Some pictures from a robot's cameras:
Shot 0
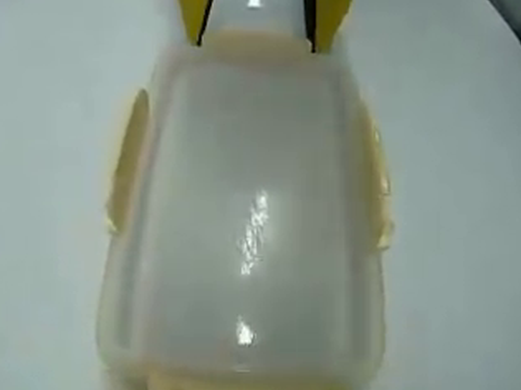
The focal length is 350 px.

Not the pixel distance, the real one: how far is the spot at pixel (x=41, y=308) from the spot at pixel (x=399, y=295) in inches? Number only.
6.1

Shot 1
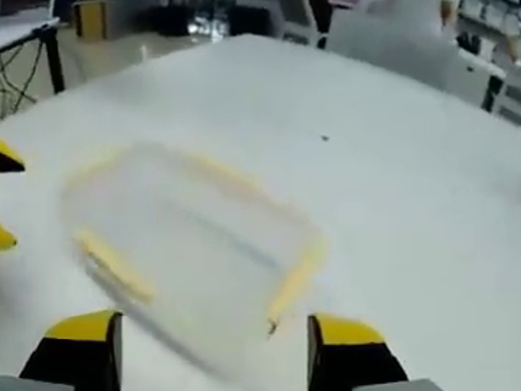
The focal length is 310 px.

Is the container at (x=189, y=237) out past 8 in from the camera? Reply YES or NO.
YES

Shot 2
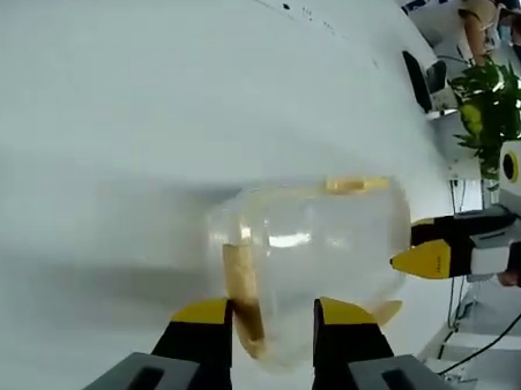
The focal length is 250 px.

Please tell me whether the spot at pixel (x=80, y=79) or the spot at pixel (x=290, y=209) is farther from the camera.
spot at pixel (x=290, y=209)

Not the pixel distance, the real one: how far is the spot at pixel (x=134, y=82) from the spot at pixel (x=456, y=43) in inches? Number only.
56.7

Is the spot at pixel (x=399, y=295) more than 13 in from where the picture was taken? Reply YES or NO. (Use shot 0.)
NO

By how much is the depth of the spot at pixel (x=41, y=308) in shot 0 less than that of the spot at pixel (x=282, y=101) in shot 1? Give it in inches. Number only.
15.8

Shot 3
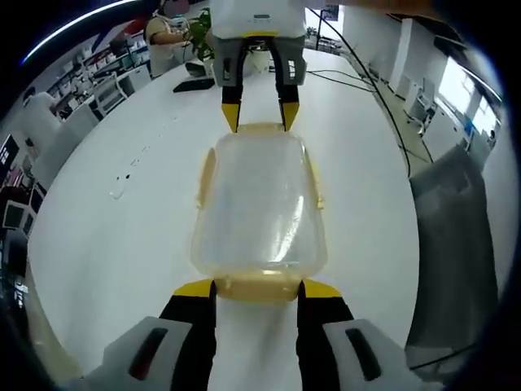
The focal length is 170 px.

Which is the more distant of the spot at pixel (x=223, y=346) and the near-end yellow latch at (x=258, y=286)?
spot at pixel (x=223, y=346)

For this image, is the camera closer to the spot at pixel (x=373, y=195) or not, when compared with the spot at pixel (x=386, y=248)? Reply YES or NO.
NO

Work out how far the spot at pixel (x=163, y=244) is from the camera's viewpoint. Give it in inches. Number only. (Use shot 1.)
10.0

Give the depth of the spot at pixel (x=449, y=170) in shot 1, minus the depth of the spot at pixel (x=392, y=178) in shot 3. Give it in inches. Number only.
5.7

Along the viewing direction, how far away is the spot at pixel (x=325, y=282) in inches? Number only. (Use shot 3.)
7.3

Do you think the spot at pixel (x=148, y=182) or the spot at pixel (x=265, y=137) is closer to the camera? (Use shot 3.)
spot at pixel (x=265, y=137)

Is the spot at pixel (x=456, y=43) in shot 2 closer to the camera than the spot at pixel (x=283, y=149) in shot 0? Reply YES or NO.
NO

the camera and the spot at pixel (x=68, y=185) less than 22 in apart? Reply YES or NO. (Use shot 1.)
YES

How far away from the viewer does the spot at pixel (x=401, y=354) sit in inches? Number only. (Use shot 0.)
5.0

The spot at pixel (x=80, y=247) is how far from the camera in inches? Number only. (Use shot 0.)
5.4

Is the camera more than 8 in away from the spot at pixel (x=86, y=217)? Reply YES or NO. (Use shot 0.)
NO

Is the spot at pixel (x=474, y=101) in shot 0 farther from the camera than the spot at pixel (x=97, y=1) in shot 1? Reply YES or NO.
NO

